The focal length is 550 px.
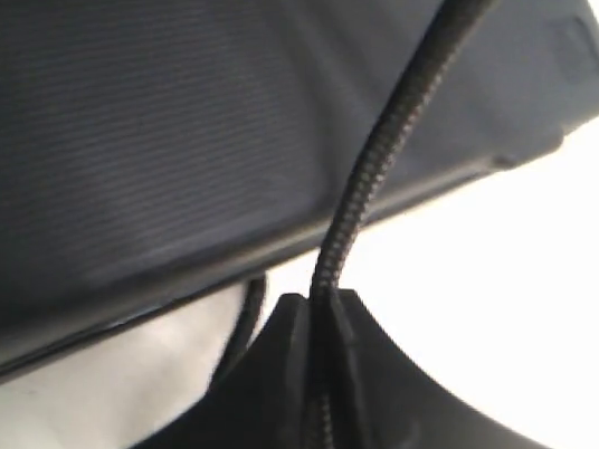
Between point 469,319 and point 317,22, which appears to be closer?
point 317,22

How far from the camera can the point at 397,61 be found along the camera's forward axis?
0.140 meters

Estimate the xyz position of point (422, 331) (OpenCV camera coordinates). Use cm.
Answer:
(4.4, 3.8, 19.8)

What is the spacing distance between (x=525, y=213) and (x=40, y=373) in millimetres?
183

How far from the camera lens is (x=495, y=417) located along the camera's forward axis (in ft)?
0.667

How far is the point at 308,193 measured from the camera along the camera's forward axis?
4.97 inches

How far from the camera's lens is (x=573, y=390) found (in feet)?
0.717

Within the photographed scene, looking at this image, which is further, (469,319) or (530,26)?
(469,319)

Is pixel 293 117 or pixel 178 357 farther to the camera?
pixel 178 357

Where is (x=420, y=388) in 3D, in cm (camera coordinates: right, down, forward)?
(1.7, 2.3, 7.9)

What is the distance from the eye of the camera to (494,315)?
21.1 centimetres

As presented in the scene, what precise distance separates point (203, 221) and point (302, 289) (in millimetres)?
75

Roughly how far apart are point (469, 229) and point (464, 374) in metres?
0.054

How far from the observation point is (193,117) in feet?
0.387

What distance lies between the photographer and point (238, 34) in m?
0.124

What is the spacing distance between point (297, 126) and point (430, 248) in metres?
0.097

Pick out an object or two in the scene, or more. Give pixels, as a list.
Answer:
- cord (387, 149)

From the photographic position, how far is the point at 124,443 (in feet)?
0.515
